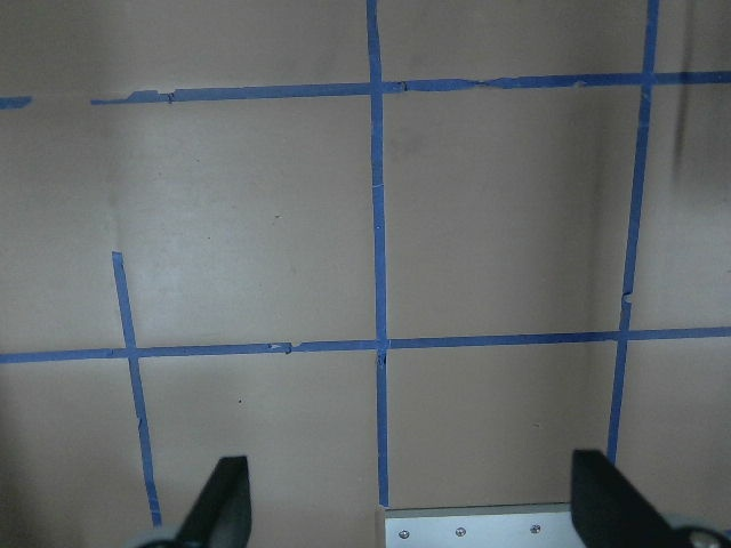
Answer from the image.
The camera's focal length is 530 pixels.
<question>what is distance of pixel <664, 323> to the camera
I need it in meters.</question>
<answer>0.517 metres or so.</answer>
<question>Can you tell how far pixel <478, 206> is from the camera? I need it in meters.</question>
<answer>That's 0.488 metres.</answer>
<question>Give the depth of pixel <689, 122> relative to the camera. I need it in meters.</question>
<answer>Around 0.470 metres.</answer>
<question>From where the camera stands, is pixel <250, 179> or pixel <244, 465> closer?</question>
<answer>Closer: pixel <244, 465></answer>
